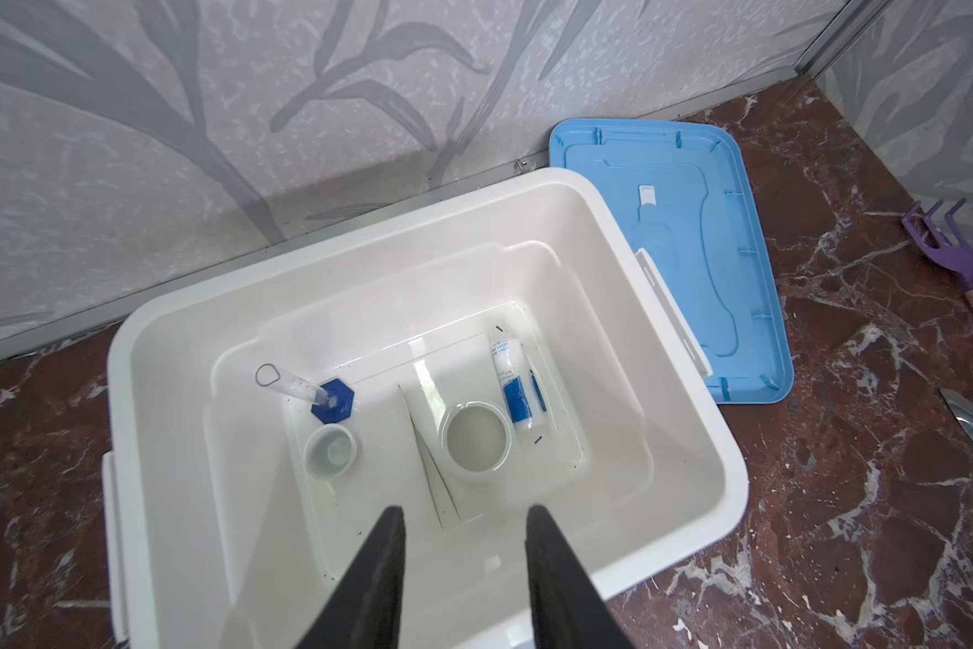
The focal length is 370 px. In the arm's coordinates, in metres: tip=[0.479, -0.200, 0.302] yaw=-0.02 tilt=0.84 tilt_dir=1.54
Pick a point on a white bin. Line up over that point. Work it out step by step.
White bin: at (227, 541)
Where the gripper would land: (459, 488)
Gap right in the image ≈ -0.151 m
Gap up in the image ≈ -0.025 m
Image right, in the arm's axes = (cos(yaw), sin(yaw)) = (cos(-0.02), sin(-0.02)) = (1.000, -0.020)
Image up, in the arm's axes = (-sin(yaw), cos(yaw)) = (0.020, 1.000)
Move = gap right × image right + gap up × image up = -0.151 × (1.000, -0.020) + (-0.025) × (0.020, 1.000) = (-0.151, -0.022) m
New position = tip + move = (0.479, -0.200) + (-0.151, -0.022) = (0.328, -0.222) m
Length of the move = √((-0.151)² + (-0.022)²) = 0.153 m
Lined up before moving (within 0.02 m)? 0.153 ≥ 0.02, so no
